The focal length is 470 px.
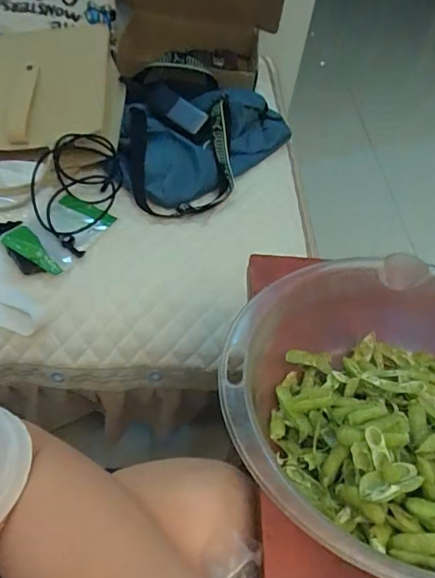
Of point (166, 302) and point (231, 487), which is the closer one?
point (231, 487)

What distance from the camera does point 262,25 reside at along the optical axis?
3.474ft

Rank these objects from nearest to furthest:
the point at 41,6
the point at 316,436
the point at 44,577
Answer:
the point at 44,577, the point at 316,436, the point at 41,6

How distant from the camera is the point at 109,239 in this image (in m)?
0.790

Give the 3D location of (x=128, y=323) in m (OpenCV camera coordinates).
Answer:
(-0.138, 0.054, 0.731)

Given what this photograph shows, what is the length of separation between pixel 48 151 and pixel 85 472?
61.7cm

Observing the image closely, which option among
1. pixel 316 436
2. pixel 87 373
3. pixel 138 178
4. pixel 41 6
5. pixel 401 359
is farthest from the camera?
pixel 41 6

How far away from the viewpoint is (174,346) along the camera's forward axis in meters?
0.732

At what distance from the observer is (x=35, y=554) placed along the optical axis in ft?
1.023

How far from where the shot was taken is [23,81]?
40.74 inches

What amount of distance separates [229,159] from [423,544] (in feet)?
2.533

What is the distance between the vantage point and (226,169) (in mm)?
888

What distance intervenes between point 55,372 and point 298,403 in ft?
1.594

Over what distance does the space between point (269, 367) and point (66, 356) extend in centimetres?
43.3

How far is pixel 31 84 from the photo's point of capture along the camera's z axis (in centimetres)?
104.8

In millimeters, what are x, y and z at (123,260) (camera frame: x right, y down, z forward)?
(-154, -46, 770)

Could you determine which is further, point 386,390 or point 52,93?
point 52,93

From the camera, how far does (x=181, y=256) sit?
31.36 inches

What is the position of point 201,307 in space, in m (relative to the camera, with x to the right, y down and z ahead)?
(-0.026, 0.029, 0.750)

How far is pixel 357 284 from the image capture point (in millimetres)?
402

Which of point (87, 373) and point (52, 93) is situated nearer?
point (87, 373)

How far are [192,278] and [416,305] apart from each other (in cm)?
42.2

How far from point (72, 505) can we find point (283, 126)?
86.0 cm
